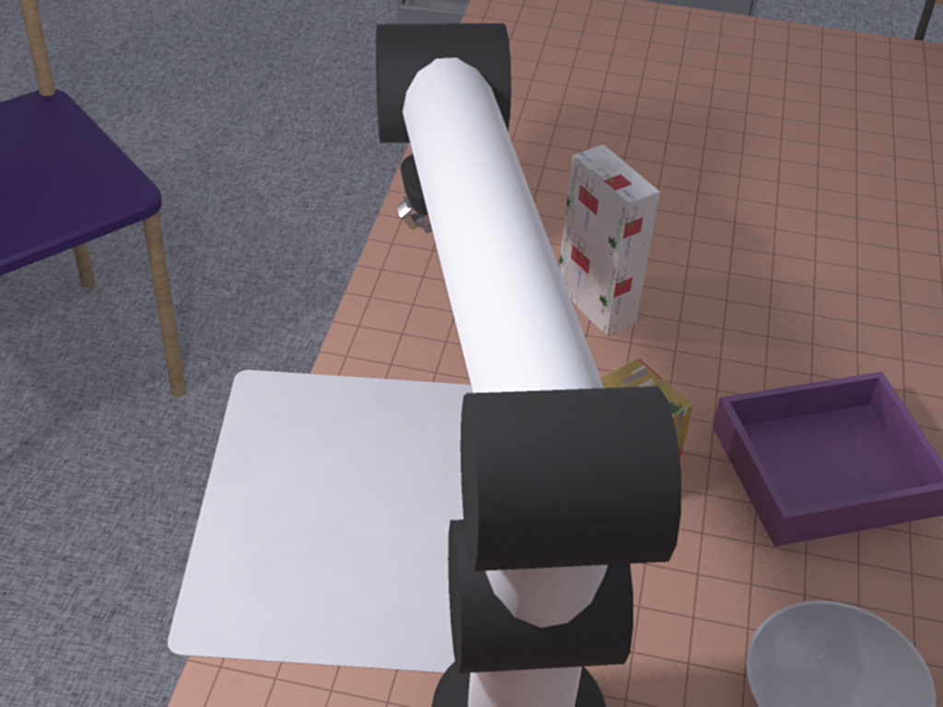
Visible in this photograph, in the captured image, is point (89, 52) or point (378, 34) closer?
point (378, 34)

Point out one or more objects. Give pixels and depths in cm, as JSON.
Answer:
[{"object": "box", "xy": [607, 237], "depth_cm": 131.2}]

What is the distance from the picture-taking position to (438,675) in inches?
42.47

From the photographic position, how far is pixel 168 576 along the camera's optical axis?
2.17m

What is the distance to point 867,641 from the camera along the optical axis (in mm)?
1098

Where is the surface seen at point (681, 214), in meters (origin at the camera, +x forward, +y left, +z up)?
(1.539, -0.248, 0.163)

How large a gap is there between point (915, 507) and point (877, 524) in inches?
1.51

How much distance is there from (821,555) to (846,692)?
144mm

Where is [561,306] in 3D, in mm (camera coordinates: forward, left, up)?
(855, -59, 31)

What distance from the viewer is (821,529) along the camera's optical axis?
1.19 metres

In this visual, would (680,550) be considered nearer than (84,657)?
Yes

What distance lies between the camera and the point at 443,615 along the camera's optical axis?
1.12 m

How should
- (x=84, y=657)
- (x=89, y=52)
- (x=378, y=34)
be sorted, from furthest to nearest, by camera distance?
(x=89, y=52) > (x=84, y=657) > (x=378, y=34)

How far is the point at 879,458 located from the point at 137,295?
1.77 m

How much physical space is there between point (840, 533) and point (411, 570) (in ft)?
1.30

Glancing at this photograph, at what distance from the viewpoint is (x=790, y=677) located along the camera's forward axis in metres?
1.09

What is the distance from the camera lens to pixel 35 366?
2.50 meters

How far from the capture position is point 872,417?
1.31 m
